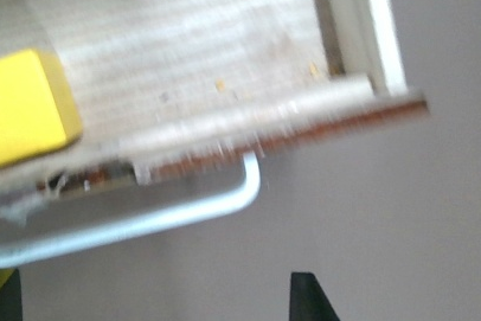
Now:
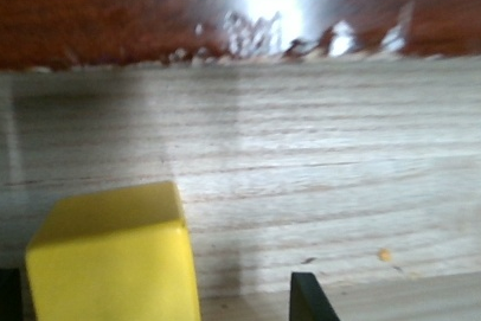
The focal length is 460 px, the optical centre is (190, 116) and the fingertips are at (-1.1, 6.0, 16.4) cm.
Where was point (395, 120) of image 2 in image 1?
out of view
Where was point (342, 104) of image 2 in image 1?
out of view
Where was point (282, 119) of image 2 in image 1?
out of view
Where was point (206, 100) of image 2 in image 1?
out of view
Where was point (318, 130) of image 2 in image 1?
[148, 2]
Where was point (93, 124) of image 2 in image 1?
out of view
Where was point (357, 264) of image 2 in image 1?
[201, 96]
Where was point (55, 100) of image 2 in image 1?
out of view
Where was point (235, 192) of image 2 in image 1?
[100, 56]
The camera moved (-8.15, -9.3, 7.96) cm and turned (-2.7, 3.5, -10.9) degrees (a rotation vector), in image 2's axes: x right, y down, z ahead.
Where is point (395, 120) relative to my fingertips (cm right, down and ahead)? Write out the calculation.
Match in image 1: out of view, so can't triangulate
Estimated depth ≈ 19.9 cm
Right of the camera = (x − centre x) × depth ÷ focal length = (395 − 190) × 19.9 ÷ 460 = 8.9 cm
Down from the camera = (y − centre y) × depth ÷ focal length = (120 − 116) × 19.9 ÷ 460 = 0.2 cm
Offset = (right, down, depth) − fingertips = (8.9, 0.2, 19.9) − (-1.1, 6.0, 16.4) = (10.0, -5.8, 3.5) cm
Between the fingers? no
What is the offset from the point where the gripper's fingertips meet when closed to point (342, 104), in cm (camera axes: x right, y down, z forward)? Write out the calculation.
Match in image 1: out of view, so can't triangulate
Estimated depth ≈ 19.5 cm
Right of the camera = (x − centre x) × depth ÷ focal length = (342 − 190) × 19.5 ÷ 460 = 6.4 cm
Down from the camera = (y − centre y) × depth ÷ focal length = (104 − 116) × 19.5 ÷ 460 = -0.5 cm
Offset = (right, down, depth) − fingertips = (6.4, -0.5, 19.5) − (-1.1, 6.0, 16.4) = (7.5, -6.5, 3.1) cm
Between the fingers? no
